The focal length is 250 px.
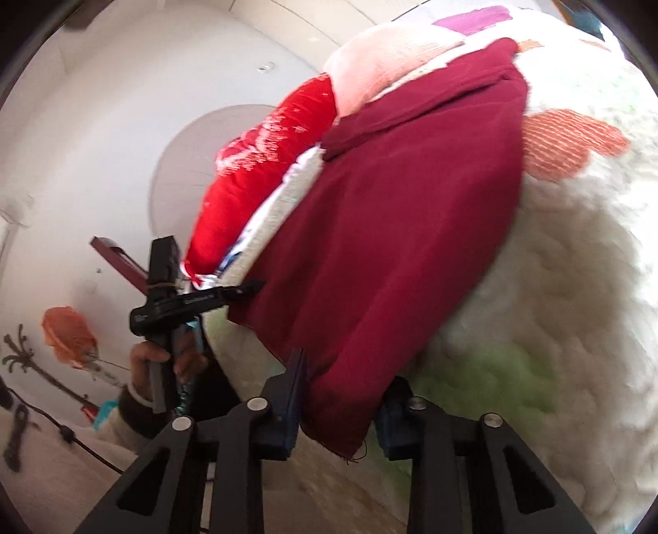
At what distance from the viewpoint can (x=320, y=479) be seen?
144 millimetres

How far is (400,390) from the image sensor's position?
91 mm

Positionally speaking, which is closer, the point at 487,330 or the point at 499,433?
the point at 499,433

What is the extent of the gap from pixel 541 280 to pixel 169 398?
0.330 metres

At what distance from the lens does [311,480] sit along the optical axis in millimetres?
149

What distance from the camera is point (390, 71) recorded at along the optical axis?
0.458 meters

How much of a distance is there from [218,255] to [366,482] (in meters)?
0.748

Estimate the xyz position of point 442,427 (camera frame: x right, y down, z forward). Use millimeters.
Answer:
(33, 42, 62)

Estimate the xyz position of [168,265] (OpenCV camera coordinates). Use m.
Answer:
(-0.191, -0.022, 0.255)

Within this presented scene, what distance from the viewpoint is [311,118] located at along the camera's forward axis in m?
0.702

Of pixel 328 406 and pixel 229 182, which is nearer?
pixel 328 406

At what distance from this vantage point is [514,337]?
10.3 centimetres

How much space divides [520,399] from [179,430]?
0.138 metres

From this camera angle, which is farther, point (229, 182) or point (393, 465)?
point (229, 182)

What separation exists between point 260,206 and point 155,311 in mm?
566

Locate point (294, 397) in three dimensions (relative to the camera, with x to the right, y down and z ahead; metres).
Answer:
(-0.014, 0.042, 0.087)

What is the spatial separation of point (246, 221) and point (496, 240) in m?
0.703

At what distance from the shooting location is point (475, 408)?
10.1 cm

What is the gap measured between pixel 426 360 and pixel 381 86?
24.88 inches

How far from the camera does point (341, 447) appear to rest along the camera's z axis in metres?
0.101

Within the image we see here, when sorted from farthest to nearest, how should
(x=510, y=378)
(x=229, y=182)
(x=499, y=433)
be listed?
(x=229, y=182), (x=510, y=378), (x=499, y=433)

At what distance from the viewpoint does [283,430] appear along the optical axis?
71mm

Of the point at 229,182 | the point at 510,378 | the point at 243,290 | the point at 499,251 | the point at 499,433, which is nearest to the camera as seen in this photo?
the point at 499,433
